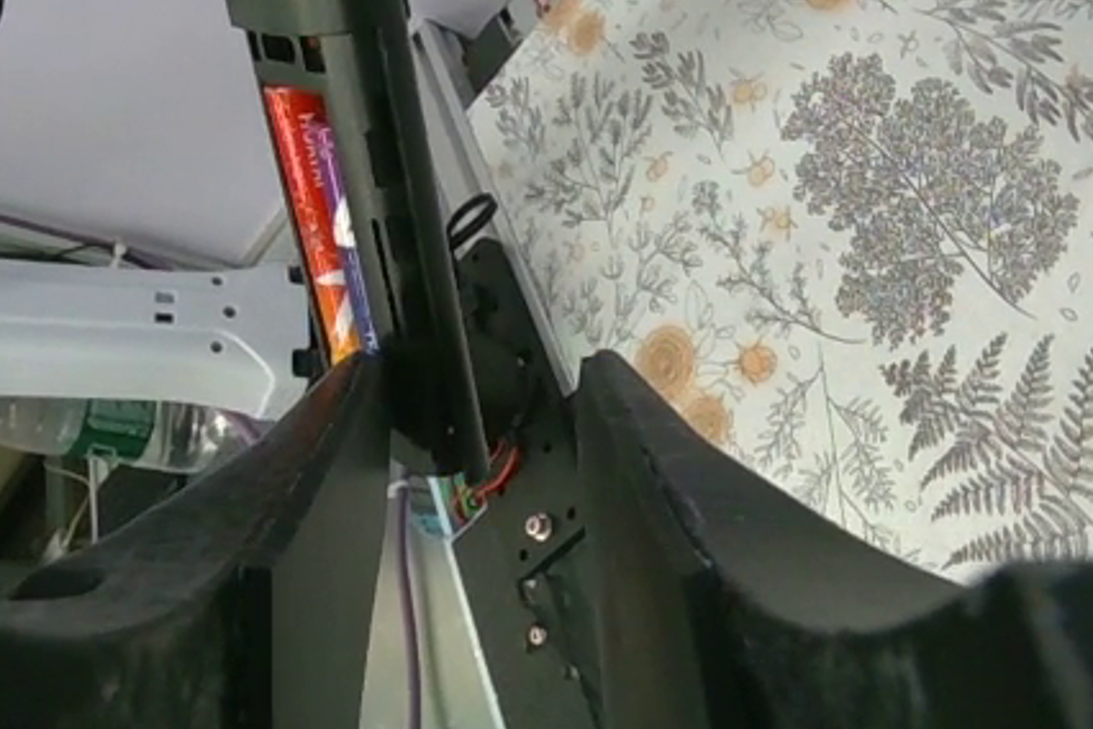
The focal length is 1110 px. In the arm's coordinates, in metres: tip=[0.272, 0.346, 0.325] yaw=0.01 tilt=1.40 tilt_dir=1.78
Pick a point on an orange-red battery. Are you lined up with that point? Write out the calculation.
Orange-red battery: pixel (309, 198)
Where the gripper would land if lowered straight down: (484, 367)
Gap right in the image ≈ -0.005 m
Gap up in the image ≈ 0.019 m
Image right, in the arm's axes = (cos(yaw), sin(yaw)) = (cos(0.01), sin(0.01)) = (1.000, 0.010)
Image up, in the arm's axes = (-sin(yaw), cos(yaw)) = (-0.010, 1.000)
Move = gap right * image right + gap up * image up = -0.005 * (1.000, 0.010) + 0.019 * (-0.010, 1.000) = (-0.005, 0.019) m
New position = tip + move = (0.272, 0.346) + (-0.005, 0.019) = (0.267, 0.365) m
Distance to move = sqrt((-0.005)^2 + 0.019^2) = 0.01965 m
Lined up (within 0.02 m)? 0.01965 < 0.02, so yes
